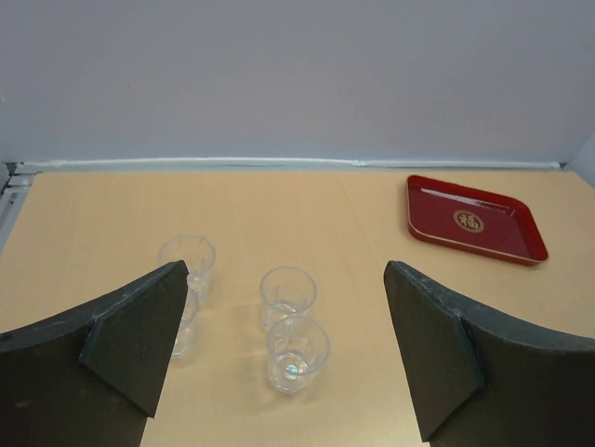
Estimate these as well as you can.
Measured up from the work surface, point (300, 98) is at 12.1 centimetres.
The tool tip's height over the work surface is 28.4 centimetres.
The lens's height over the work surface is 40.1 centimetres.
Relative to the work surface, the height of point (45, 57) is 16.4 centimetres.
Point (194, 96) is 11.6 centimetres above the work surface.
